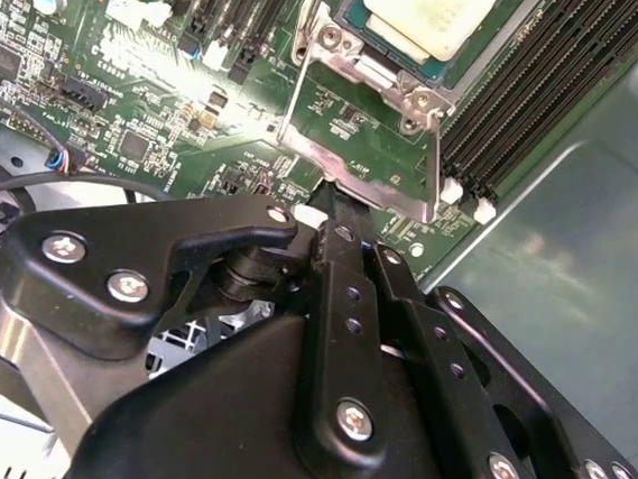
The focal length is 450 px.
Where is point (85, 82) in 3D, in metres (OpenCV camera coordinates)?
(-0.097, -0.066, 0.181)

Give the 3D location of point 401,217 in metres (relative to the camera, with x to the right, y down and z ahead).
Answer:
(0.041, -0.011, 0.224)

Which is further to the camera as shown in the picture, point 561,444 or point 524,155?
point 524,155

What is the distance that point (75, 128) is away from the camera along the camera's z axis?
0.192m

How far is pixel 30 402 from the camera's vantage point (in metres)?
0.075

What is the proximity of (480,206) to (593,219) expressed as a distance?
0.046 meters

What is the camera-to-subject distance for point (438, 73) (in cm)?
17.8

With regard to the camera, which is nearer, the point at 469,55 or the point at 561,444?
the point at 561,444

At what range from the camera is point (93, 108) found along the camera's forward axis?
186 millimetres

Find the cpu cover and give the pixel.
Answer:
[338,168]

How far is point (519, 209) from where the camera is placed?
0.210m

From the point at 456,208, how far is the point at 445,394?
137mm

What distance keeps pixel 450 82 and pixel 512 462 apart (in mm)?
152

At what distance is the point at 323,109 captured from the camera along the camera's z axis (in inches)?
7.52

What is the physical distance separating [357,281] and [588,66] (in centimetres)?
15.4

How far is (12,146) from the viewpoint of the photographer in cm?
20.8

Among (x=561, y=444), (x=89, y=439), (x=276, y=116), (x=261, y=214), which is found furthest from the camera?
(x=276, y=116)

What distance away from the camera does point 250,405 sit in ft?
0.213
